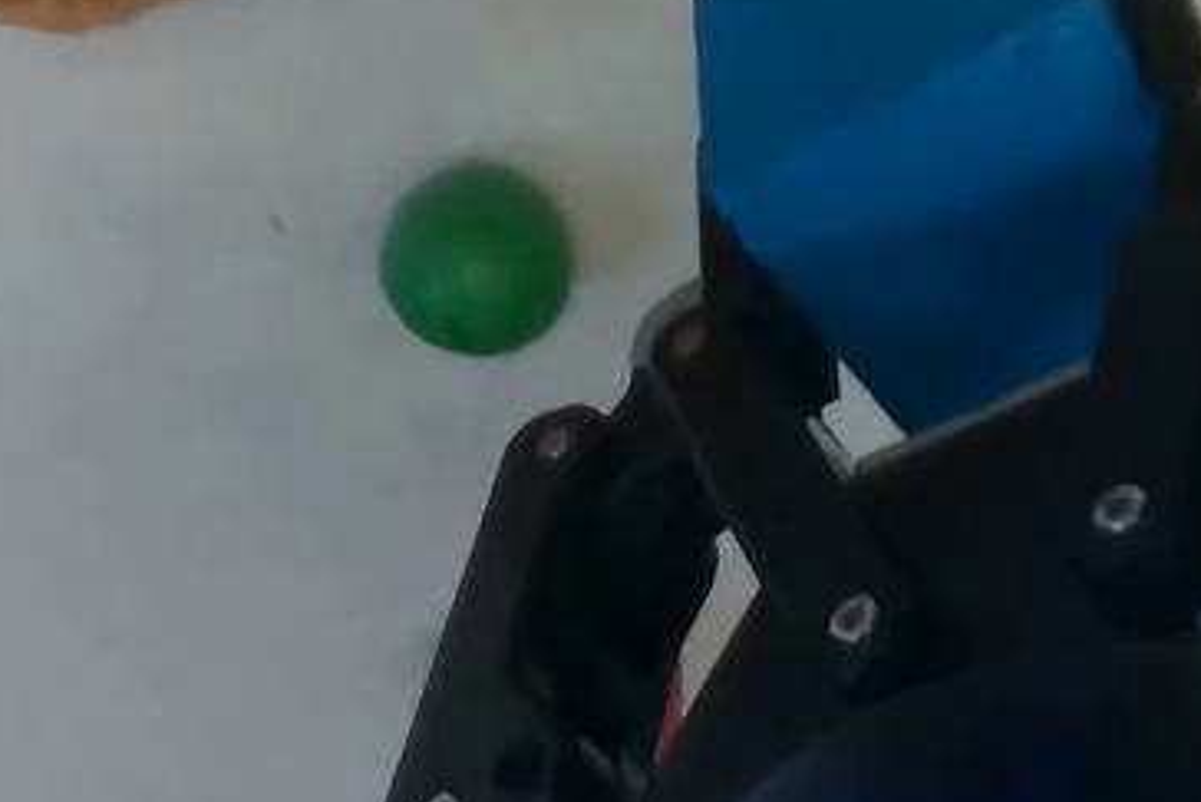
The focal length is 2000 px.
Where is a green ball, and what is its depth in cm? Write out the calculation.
Position in the image: (476, 265)
Edges: (381, 259), (572, 259)
Size in pixels = 572 - 381 = 191 px
Actual size ≈ 4.3 cm
Depth = focal length · actual size / size in pixels = 2000 · 4.3 / 191 = 45.0 cm
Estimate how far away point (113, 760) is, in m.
0.616
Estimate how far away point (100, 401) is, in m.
0.517
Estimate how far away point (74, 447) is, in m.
0.528
